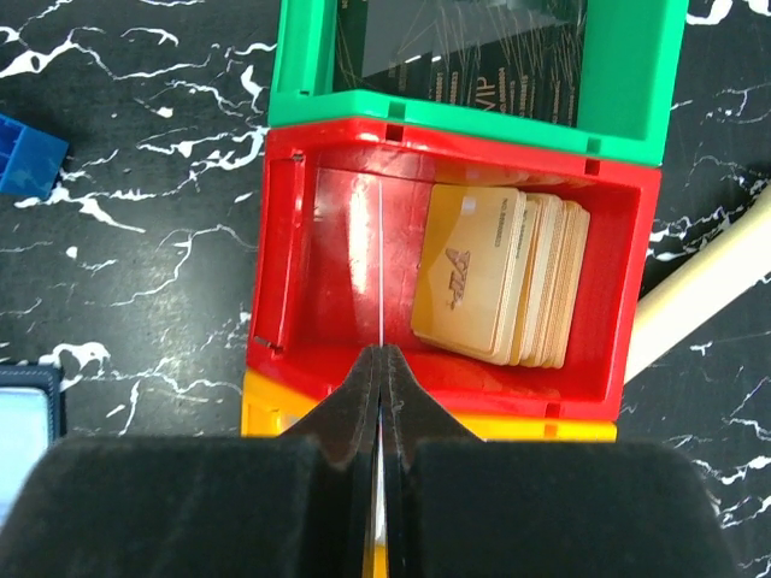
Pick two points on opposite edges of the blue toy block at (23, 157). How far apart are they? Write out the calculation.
Physical size ≈ 3.1 cm
Edge pixels: (10, 193), (34, 130)
Apparent size = √((34 - 10)² + (193 - 130)²) = 67 px
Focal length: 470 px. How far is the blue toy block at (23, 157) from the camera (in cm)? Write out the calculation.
Distance from the camera = focal length × physical size / apparent size = 470 × 3.1 / 67 = 21.7 cm
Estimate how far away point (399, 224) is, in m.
0.27
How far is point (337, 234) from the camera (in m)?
0.27
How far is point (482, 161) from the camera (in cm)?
20.0
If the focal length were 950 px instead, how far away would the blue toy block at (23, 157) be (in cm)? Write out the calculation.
Distance from the camera = focal length × physical size / apparent size = 950 × 3.1 / 67 = 44.0 cm
